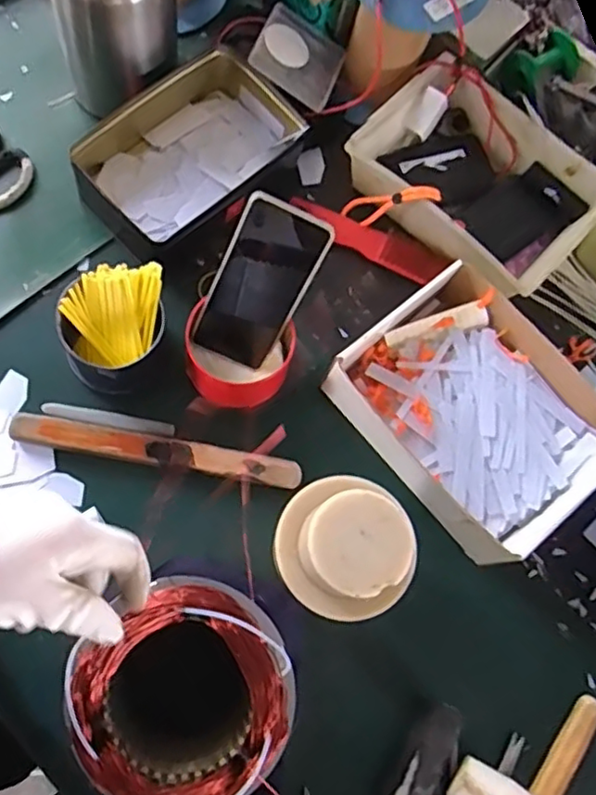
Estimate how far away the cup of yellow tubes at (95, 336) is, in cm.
59.0
